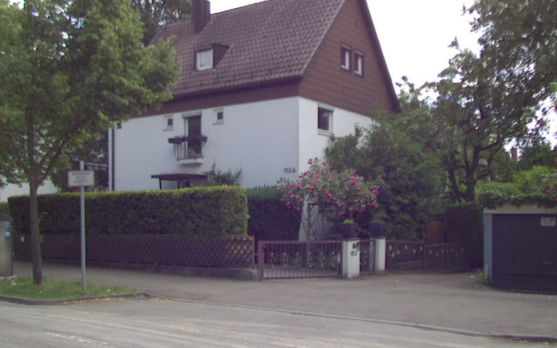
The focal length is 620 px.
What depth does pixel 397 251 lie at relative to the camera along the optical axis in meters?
19.5

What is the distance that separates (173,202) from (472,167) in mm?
17964

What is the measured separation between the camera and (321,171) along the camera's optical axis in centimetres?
2011

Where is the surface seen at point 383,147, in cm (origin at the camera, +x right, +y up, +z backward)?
(347, 84, -2075)

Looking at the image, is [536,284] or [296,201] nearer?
[536,284]

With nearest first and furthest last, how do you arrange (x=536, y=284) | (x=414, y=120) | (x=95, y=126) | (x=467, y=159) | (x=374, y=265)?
(x=95, y=126) → (x=536, y=284) → (x=374, y=265) → (x=414, y=120) → (x=467, y=159)

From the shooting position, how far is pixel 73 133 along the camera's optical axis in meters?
15.0

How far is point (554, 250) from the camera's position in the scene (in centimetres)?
1592

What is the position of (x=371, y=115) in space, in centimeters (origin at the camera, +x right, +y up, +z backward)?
(342, 206, -2306)

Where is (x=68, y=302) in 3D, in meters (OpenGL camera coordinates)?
(-4.16, -2.48, -12.18)

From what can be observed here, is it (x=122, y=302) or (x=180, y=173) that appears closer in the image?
(x=122, y=302)

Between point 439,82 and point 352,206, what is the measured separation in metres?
11.8

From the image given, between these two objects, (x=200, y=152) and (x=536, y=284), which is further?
(x=200, y=152)

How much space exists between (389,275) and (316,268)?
243cm

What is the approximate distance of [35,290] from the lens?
13669mm

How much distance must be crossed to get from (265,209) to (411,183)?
5.03 metres

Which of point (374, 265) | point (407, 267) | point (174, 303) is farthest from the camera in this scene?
point (407, 267)

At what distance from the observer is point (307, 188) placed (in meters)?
19.1

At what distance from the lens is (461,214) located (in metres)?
25.1

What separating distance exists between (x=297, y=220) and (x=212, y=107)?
622 centimetres

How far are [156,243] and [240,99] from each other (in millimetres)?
7776

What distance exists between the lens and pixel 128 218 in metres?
18.3

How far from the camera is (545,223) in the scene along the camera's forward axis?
16144 mm
